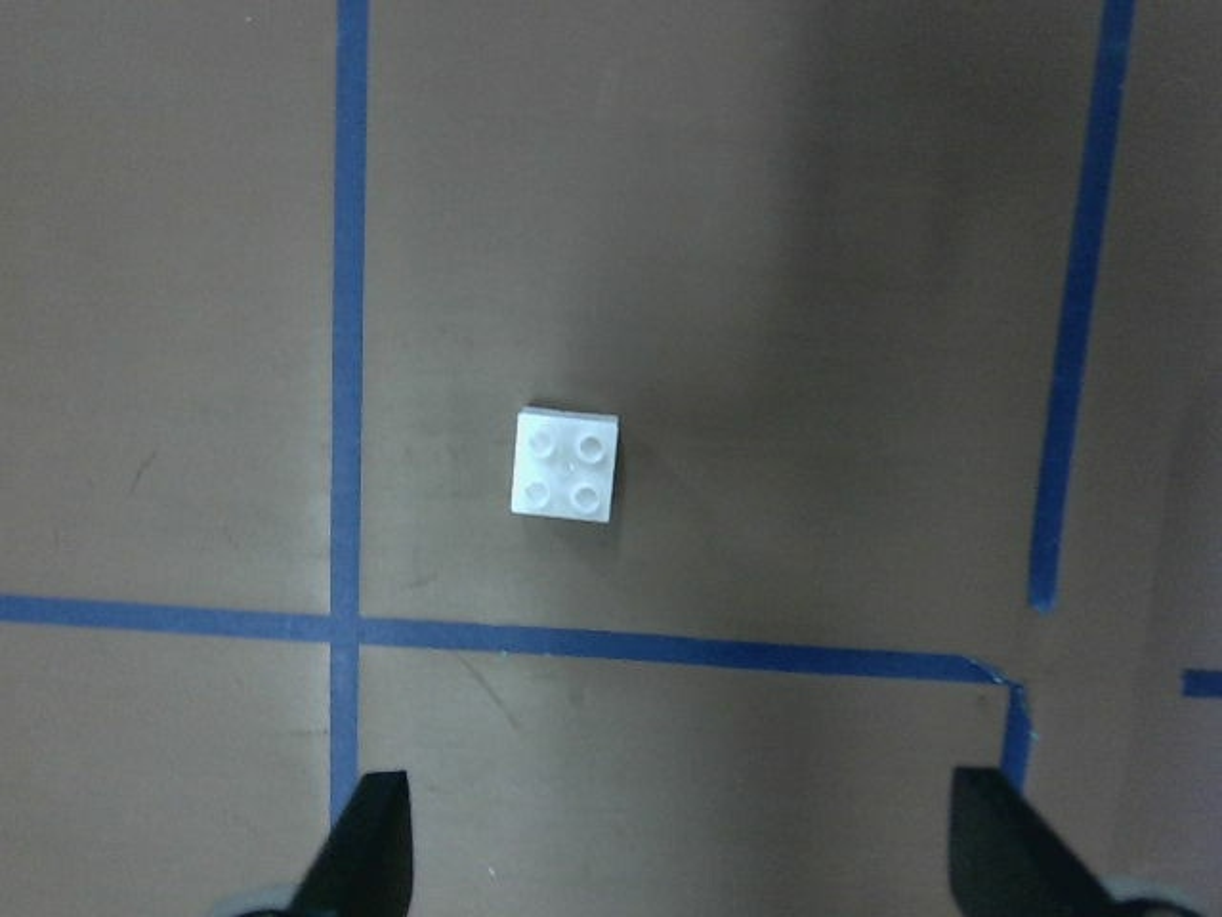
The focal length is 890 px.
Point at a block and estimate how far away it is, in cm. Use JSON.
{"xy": [568, 465], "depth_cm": 28.8}
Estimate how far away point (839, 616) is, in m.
0.311
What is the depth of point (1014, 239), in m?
0.288
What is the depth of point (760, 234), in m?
0.290
